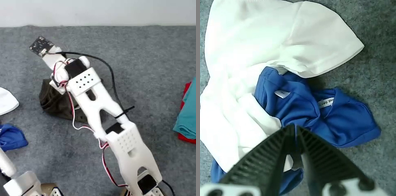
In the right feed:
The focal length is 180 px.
Input: Pixel (321,182) and the blue shirt at pixel (310,112): which of them is farther from the lens?
Output: blue shirt at pixel (310,112)
Input: Work out how far pixel (219,105) is from the camera's viewpoint. Report lengths in centimetres.
Output: 23.2
Input: Where along the depth axis is pixel (342,63), counting from the camera (centimetres)?
Output: 23.9
Input: Give me the range from the camera to pixel (318,75). Report lengths in centimetres.
Output: 23.8
Input: Distance of pixel (257,94) from the lens (centimetres)?
Output: 22.6
Input: Please compute the straight-line distance between pixel (318,75) and the blue shirt at pixel (310,112). Report lengths in centimetres.
Output: 5.0
Input: Q: distance between pixel (321,182) and pixel (272,59) (centimetres)?
Output: 19.8
Input: Please tell me the depth of pixel (272,59) as seen from the camera. Report lengths in centimetres.
Output: 25.0
